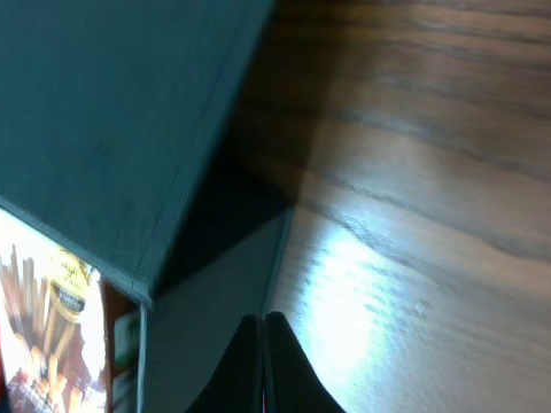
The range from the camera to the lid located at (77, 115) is 9.6 cm.
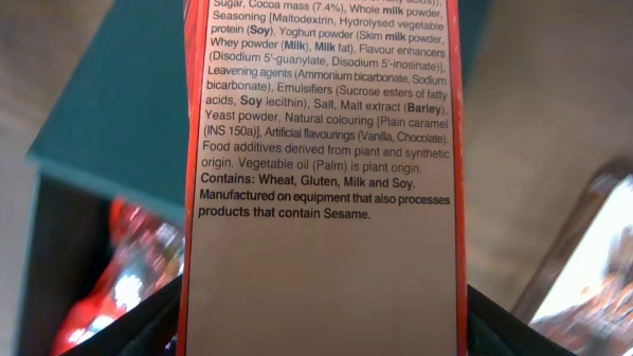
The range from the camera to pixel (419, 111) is 6.7 cm.
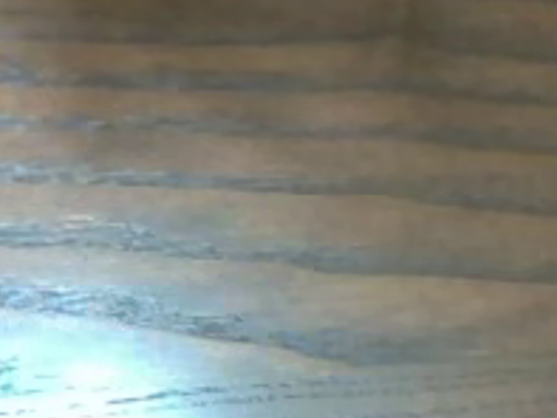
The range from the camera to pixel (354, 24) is 18.9 cm.
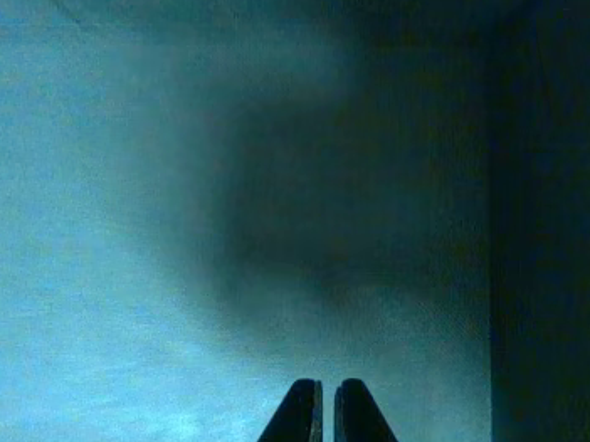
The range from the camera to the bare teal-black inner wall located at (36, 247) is 15.7 cm.
